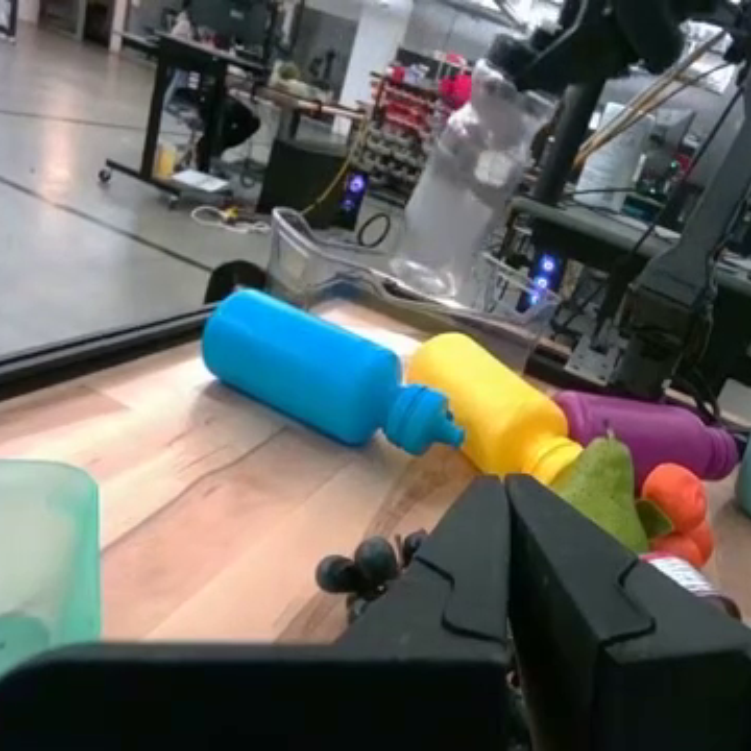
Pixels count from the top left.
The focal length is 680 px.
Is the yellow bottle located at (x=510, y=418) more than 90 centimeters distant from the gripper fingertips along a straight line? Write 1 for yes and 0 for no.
0

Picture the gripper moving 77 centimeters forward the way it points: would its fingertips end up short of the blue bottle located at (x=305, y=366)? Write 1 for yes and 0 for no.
0

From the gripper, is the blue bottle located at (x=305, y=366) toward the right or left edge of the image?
Left.

